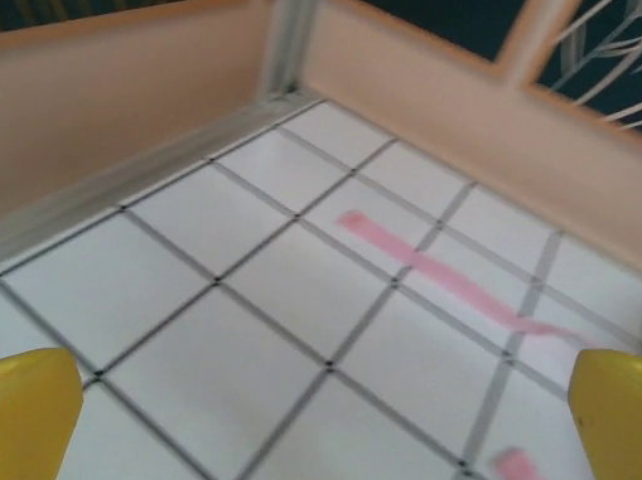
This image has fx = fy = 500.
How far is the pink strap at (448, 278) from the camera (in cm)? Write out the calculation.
Actual size ≈ 19.2 cm
Edge pixels: (341, 218), (547, 334)
Size in pixels = √((547 - 341)² + (334 - 218)²) = 236 px
Distance from the camera = focal length · actual size / size in pixels = 500 · 19.2 / 236 = 40.7 cm
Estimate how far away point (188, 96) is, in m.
0.511
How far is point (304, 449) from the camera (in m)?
0.281
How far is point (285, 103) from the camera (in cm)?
58.9
